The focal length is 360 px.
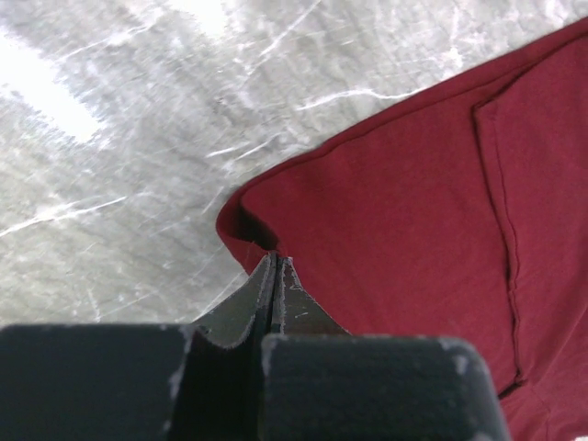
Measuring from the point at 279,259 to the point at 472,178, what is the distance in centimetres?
18.6

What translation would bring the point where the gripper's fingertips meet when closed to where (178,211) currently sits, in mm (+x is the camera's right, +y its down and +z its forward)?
(-59, -24, 54)

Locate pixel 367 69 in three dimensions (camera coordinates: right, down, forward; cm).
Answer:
(4.2, -8.6, 20.0)

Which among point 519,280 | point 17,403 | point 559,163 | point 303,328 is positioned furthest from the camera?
point 519,280

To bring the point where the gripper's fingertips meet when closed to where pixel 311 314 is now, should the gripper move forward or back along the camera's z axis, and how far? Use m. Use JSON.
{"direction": "back", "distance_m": 0.063}

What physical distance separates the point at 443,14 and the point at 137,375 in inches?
9.22

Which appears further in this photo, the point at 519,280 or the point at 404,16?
the point at 519,280

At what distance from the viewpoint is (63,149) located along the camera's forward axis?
0.563 ft

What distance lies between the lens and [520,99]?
0.237m

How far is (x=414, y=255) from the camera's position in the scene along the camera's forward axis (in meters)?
0.274

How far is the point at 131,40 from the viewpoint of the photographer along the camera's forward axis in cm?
16.1

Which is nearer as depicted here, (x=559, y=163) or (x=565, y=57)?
(x=565, y=57)

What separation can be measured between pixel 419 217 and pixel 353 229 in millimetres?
53

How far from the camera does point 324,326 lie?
0.261 ft

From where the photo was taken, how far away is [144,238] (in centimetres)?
20.4

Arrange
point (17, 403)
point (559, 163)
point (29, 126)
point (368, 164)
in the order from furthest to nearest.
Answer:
point (559, 163), point (368, 164), point (29, 126), point (17, 403)

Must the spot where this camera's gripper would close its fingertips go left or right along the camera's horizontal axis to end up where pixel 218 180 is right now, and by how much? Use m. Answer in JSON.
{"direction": "left", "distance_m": 0.036}

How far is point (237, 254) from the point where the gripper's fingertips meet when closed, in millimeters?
68

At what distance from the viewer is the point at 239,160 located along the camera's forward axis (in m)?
0.201

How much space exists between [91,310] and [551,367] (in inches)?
18.99

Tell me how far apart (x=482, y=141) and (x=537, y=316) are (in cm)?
22.7

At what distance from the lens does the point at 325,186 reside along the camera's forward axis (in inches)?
8.80

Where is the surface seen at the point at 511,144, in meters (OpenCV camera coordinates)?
(0.156, -0.056, 0.253)

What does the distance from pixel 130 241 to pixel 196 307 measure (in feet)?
0.208

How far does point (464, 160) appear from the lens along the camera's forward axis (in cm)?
24.8

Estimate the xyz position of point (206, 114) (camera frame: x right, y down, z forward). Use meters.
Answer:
(-0.044, -0.056, 0.184)

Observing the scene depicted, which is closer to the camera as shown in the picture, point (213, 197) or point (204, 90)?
point (204, 90)
